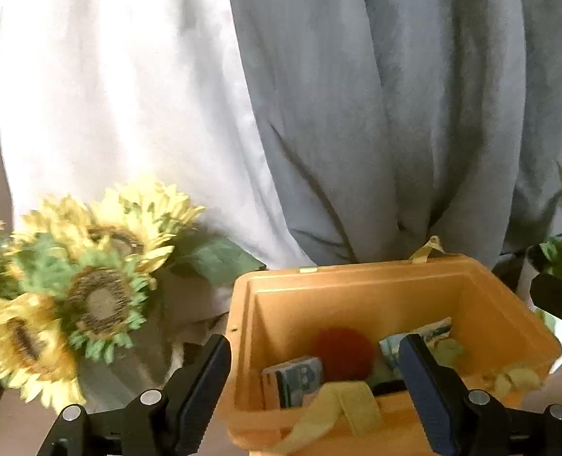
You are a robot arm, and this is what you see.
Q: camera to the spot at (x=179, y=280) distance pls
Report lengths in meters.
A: around 0.362 meters
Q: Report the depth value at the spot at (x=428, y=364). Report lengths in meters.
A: around 0.081 meters
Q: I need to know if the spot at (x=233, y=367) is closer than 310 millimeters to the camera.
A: yes
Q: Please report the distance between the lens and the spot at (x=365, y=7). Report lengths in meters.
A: around 0.231 meters
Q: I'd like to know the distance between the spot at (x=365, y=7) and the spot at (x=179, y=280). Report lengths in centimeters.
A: around 37.7 centimeters
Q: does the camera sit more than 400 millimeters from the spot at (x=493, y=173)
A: no
